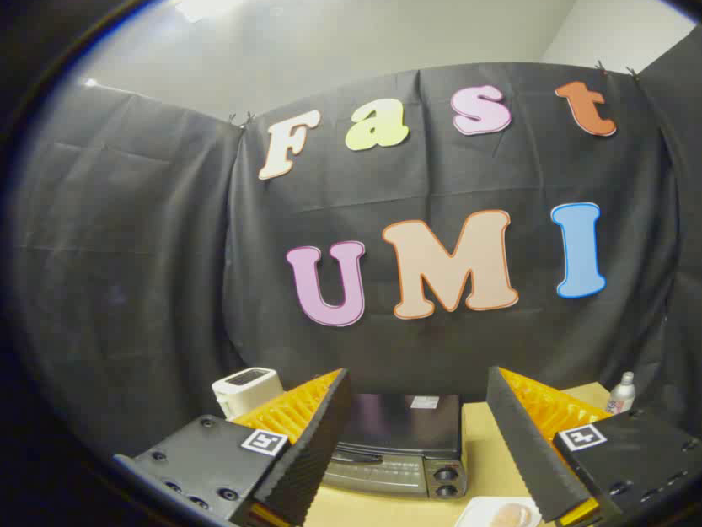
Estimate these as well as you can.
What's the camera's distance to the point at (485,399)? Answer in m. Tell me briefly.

About 0.674 m from the camera.

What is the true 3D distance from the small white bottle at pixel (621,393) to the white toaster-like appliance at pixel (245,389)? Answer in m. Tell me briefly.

About 0.932 m.

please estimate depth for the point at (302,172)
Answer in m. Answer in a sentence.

I'd say 0.947 m.

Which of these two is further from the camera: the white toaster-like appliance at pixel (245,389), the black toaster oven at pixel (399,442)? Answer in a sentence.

The white toaster-like appliance is further away.

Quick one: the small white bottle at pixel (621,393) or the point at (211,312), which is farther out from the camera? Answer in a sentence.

It's the point at (211,312).

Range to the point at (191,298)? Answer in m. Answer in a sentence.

The camera is 0.945 m from the point at (191,298).

